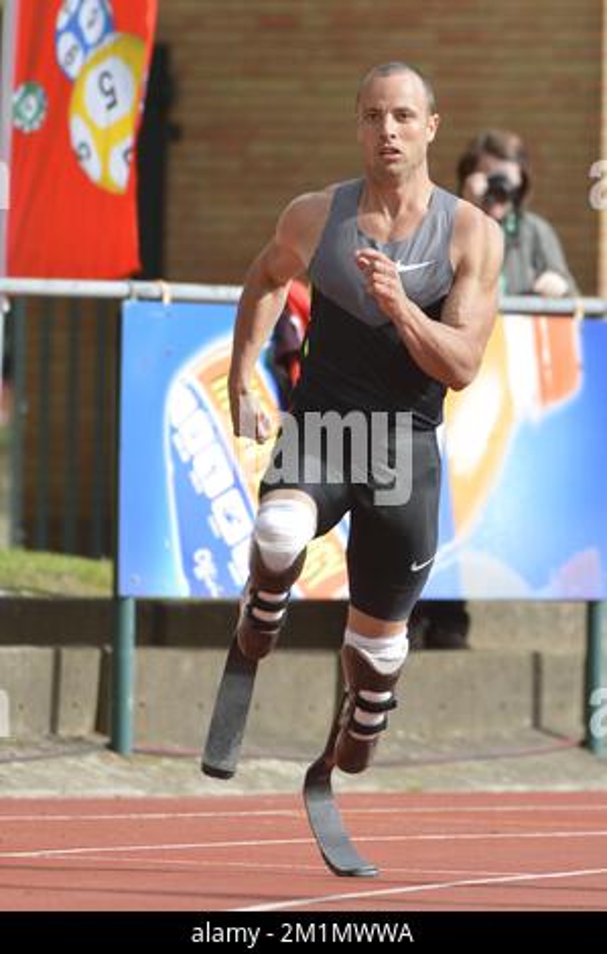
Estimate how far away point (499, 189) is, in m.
13.477
